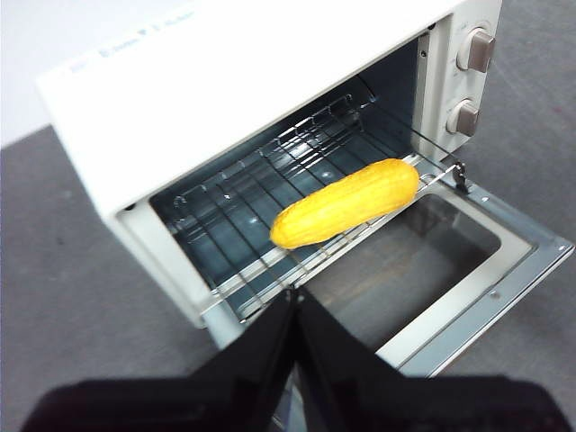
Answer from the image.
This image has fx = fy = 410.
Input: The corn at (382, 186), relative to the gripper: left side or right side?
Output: Right, judging by the image.
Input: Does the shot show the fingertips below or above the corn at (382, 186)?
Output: The fingertips appear below the corn at (382, 186) in the shot.
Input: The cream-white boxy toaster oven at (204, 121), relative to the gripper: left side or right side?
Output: Left, judging by the image.
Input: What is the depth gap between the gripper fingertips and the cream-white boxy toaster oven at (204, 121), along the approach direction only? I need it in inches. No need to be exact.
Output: Roughly 7 in ahead of the tips.
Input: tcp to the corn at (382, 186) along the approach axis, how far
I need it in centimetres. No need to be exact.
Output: 21 cm along the approach axis.
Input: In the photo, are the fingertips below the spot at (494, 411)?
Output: No.
